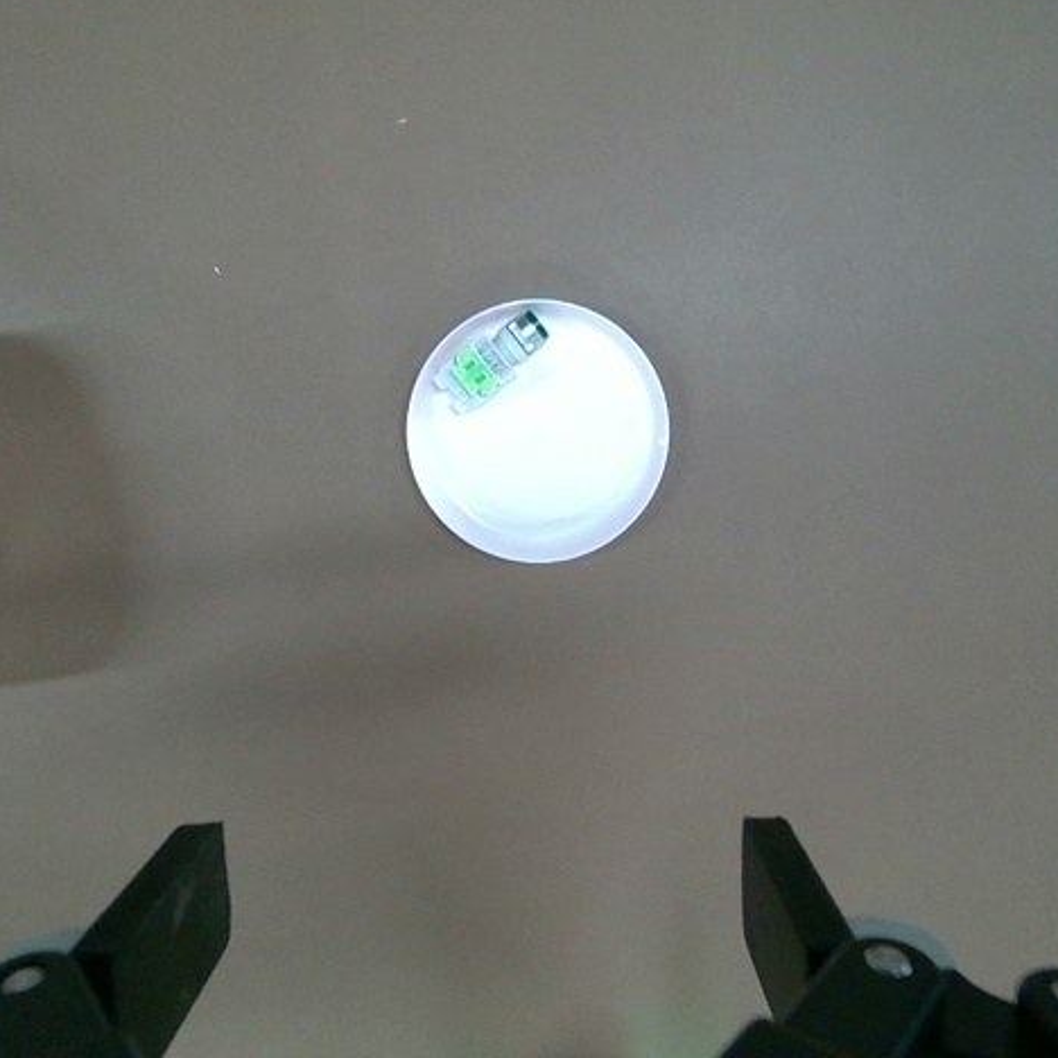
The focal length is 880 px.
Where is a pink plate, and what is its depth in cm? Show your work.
Pixel: (539, 432)
Endpoints: (405, 431), (670, 431)
Apparent size = 670 - 405 = 265 px
Actual size ≈ 18.7 cm
Distance from the camera = focal length * actual size / apparent size = 880 * 18.7 / 265 = 62.1 cm
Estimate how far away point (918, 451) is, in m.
0.629
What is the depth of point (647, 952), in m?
0.689
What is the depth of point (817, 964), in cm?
11.3
